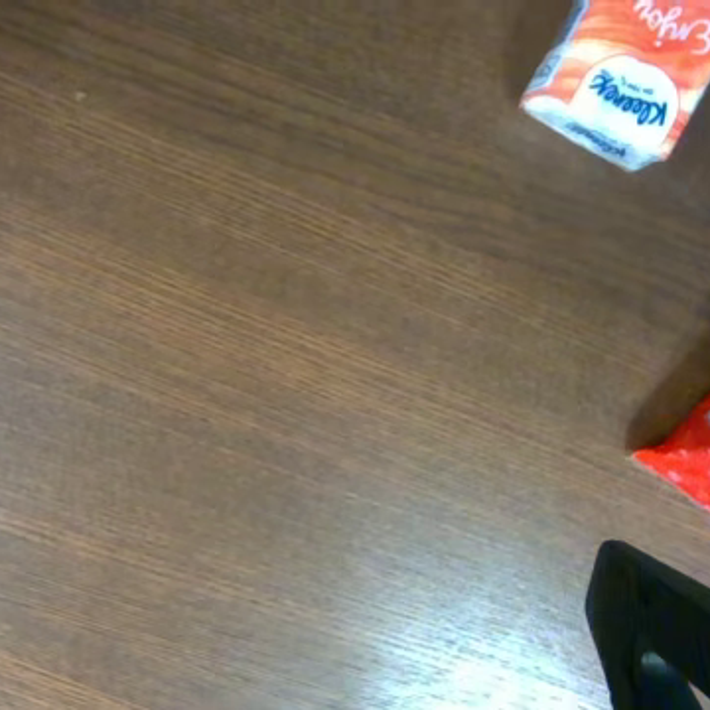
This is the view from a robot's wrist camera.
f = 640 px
<question>The gripper tips — how far from the orange box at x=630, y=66 in m? Use a full sentence.</question>
<answer>The distance separating the orange box from the fingertips is 0.231 metres.</answer>
